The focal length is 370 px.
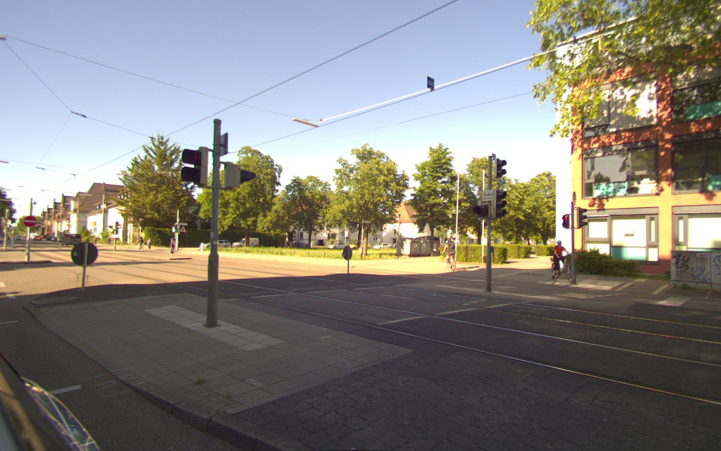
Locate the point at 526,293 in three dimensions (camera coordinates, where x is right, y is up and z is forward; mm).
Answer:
(5114, -2007, 11148)

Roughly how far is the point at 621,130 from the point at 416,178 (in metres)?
18.7

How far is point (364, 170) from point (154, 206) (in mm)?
41002

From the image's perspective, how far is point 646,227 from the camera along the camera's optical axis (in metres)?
18.1

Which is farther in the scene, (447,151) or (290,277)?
(447,151)

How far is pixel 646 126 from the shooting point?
713 inches

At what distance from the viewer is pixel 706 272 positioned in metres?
13.3

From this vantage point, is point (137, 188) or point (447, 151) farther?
point (137, 188)

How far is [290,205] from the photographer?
48.5 m

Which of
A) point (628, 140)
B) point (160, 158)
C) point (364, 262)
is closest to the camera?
point (628, 140)

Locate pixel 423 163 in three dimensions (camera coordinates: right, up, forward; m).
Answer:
(6.91, 5.92, 37.52)

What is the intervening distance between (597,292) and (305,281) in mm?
9775

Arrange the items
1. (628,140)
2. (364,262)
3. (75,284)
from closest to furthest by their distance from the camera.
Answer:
(75,284) → (628,140) → (364,262)

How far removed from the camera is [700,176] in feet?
65.7

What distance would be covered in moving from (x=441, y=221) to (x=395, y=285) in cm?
2657

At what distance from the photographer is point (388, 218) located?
30.2m

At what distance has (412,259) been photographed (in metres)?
31.5

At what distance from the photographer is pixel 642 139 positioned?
18223 mm

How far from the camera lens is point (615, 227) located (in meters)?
19.3

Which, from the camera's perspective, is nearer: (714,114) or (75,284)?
(75,284)

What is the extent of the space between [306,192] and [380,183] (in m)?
26.3

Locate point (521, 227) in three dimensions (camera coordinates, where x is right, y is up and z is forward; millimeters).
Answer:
(20463, -396, 46013)

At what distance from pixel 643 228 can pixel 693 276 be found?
5.50 meters
